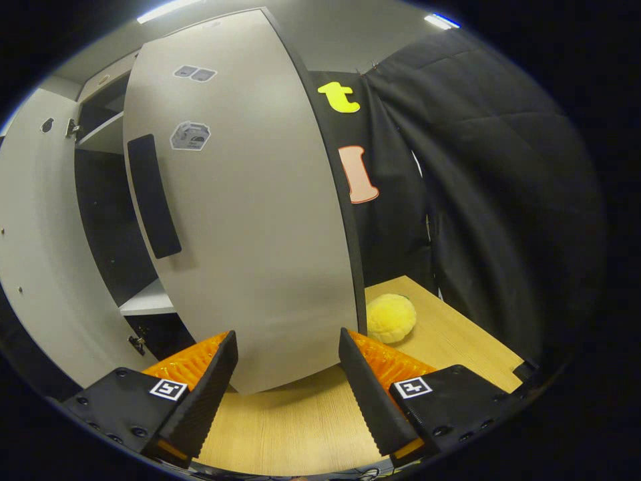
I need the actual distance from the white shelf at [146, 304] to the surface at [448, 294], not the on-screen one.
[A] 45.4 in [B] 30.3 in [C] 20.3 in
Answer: [A]
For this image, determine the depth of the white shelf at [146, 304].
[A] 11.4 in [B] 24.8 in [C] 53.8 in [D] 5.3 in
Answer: [A]
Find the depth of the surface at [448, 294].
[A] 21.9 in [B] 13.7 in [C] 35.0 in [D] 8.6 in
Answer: [C]
